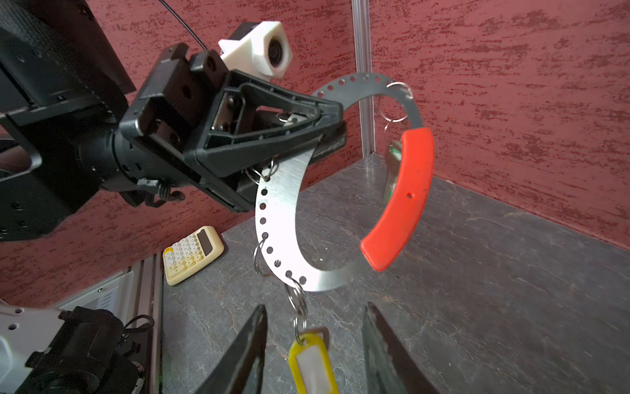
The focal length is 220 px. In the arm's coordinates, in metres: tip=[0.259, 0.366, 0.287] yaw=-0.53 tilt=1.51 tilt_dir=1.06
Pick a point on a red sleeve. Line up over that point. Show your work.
Red sleeve: at (402, 197)
Going straight down, the gripper lands at: (319, 351)
Offset right in the image ≈ 0.052 m
Offset up in the image ≈ 0.038 m
Image right, in the arm's axes = (cos(yaw), sin(yaw)) = (cos(-0.53), sin(-0.53)) = (0.863, -0.506)
Image up, in the arm's axes = (-sin(yaw), cos(yaw)) = (0.506, 0.863)
Move = offset right * image right + offset up * image up = 0.052 * (0.863, -0.506) + 0.038 * (0.506, 0.863) = (0.064, 0.006) m
Goal = tip + move = (0.259, 0.366) + (0.064, 0.006) = (0.323, 0.372) m
Length of the move = sqrt(0.064^2 + 0.006^2) = 0.064 m
Lined up before moving (within 0.02 m)? 0.064 >= 0.02, so no
